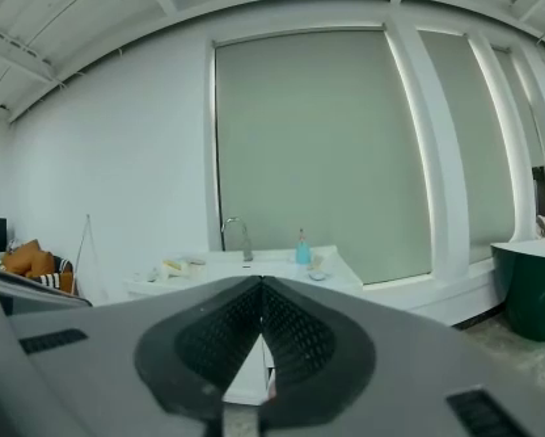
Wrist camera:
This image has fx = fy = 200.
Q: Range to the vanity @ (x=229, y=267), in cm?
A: Approx. 109.6 cm.
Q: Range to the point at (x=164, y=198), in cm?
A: Approx. 123.6 cm.
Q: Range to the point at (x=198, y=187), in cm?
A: Approx. 120.1 cm.
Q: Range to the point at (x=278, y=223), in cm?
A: Approx. 136.0 cm.
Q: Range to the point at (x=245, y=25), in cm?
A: Approx. 110.9 cm.
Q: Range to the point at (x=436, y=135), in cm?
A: Approx. 101.8 cm.
